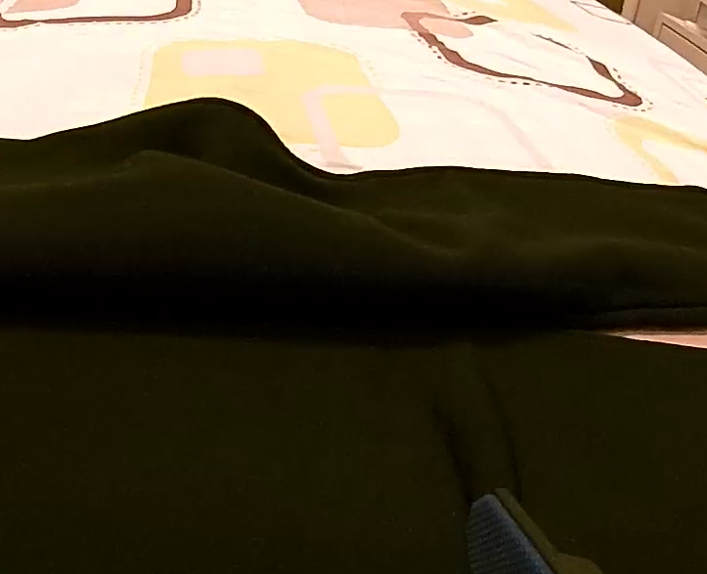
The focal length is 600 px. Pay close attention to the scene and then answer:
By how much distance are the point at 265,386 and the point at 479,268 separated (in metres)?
0.105

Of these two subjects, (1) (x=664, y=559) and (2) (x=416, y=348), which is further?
(2) (x=416, y=348)

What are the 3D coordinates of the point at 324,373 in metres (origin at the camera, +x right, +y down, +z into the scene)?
(-0.011, 0.032, 0.223)

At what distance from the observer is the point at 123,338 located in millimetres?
216

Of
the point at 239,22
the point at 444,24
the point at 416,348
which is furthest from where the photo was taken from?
the point at 444,24

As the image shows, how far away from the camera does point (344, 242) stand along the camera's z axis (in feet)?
0.790

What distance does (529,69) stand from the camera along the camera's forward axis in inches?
22.12

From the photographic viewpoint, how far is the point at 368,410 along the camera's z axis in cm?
21.3

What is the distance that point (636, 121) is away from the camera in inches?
20.33

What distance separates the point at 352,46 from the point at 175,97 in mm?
200

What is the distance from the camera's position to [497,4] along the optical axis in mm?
787

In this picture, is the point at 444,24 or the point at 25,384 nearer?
the point at 25,384

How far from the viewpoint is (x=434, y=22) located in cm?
63.9

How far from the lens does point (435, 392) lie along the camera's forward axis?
0.226m

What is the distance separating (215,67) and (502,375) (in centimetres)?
33.9

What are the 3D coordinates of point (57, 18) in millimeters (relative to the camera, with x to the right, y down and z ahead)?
(-295, -292, 533)

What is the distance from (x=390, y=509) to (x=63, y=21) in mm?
573

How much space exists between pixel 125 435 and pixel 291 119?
0.264m

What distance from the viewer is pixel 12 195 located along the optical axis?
0.224 meters

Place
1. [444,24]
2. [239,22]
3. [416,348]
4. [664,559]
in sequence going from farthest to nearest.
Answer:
[444,24], [239,22], [416,348], [664,559]

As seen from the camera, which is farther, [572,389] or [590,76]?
[590,76]

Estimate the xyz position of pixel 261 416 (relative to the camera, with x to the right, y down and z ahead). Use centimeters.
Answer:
(-3.1, 4.5, 20.4)

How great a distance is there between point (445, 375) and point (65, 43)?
1.499 feet
